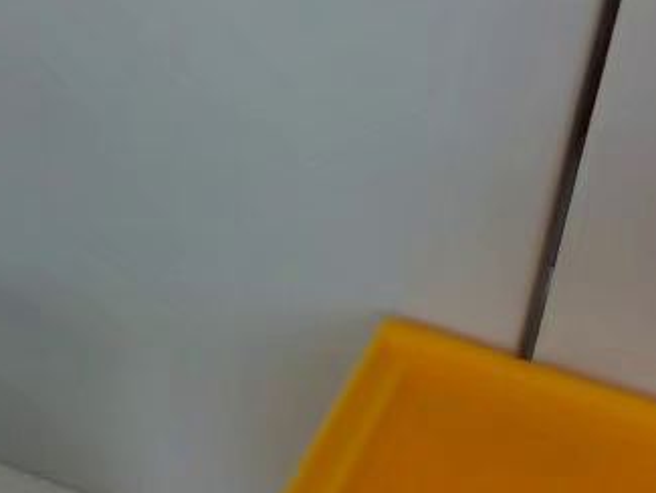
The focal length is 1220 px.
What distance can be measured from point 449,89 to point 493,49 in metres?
0.015

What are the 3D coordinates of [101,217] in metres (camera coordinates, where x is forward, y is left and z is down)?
(0.342, 0.063, -0.008)

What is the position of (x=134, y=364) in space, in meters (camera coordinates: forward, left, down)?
(0.373, 0.060, 0.036)

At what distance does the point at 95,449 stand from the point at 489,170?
188 mm

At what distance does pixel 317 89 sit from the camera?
29.0 cm

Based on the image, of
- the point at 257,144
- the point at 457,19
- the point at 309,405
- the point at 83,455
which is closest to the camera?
the point at 457,19

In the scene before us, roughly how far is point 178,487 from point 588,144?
19.1 centimetres

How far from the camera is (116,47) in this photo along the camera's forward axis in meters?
0.307

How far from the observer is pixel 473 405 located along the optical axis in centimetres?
32.2

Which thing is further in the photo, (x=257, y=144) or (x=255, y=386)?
(x=255, y=386)

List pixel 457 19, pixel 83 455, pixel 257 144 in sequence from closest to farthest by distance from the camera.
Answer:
pixel 457 19 < pixel 257 144 < pixel 83 455

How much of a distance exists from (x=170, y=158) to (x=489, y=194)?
3.41 inches

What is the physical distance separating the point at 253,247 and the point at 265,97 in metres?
0.046

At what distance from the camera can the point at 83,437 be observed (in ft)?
1.327

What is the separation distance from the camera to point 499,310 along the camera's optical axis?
304 millimetres

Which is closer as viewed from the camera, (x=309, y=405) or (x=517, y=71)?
(x=517, y=71)

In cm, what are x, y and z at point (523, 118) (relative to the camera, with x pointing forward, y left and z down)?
(27.2, -4.3, -2.8)

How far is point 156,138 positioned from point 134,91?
0.044 feet

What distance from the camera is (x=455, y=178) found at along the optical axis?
0.288 meters

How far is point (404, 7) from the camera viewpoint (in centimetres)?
26.9

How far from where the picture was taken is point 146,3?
0.296m

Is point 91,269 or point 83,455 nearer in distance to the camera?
point 91,269

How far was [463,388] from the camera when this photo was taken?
32.0 centimetres
